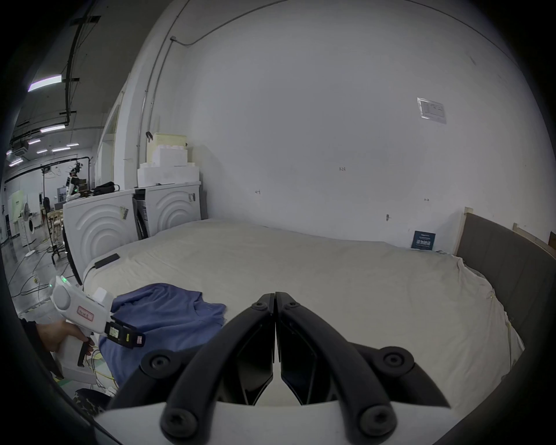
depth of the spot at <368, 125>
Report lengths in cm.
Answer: 85.1 cm.
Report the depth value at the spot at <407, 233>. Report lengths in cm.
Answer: Close to 89.3 cm.
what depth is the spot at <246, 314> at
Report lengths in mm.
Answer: It's 78 mm away.
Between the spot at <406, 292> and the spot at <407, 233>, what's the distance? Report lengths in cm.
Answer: 62.2 cm
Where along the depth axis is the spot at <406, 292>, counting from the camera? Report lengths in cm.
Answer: I'd estimate 45.5 cm.
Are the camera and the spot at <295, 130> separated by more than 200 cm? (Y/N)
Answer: N
